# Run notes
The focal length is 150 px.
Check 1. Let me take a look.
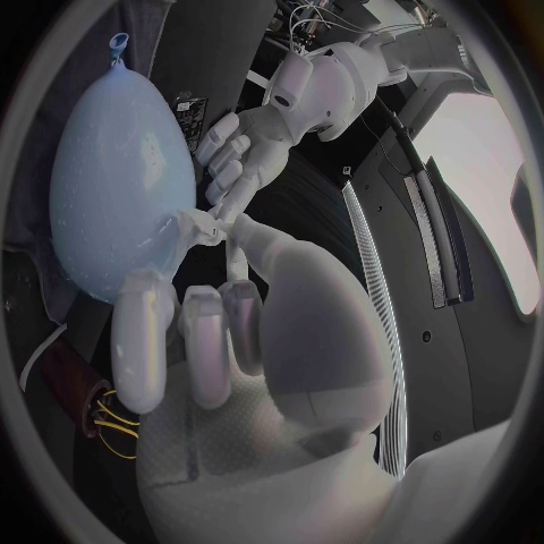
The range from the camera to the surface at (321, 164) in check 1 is 2.44 m.
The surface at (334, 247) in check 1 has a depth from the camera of 1.51 m.
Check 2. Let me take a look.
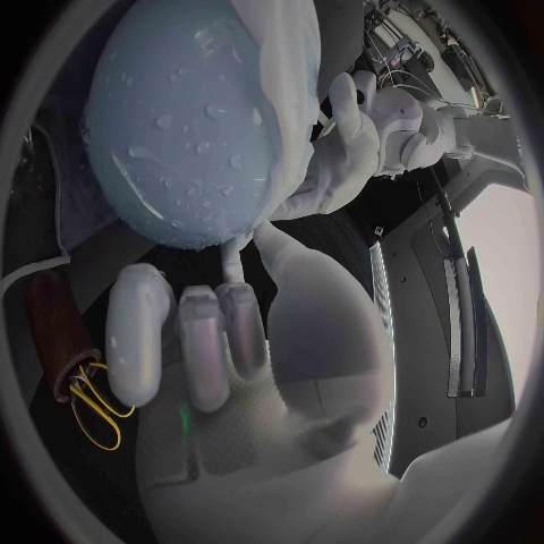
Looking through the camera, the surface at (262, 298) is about 0.76 m away.
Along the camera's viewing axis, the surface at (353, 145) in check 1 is 2.12 m out.
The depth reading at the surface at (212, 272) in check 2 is 0.64 m.
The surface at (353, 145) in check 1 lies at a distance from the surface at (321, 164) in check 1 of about 0.67 m.
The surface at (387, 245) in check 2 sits 2.24 m from the camera.
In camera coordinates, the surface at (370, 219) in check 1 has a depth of 1.84 m.
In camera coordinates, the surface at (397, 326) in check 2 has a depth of 1.32 m.
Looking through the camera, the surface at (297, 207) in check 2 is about 0.18 m away.
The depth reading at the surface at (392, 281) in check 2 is 1.74 m.
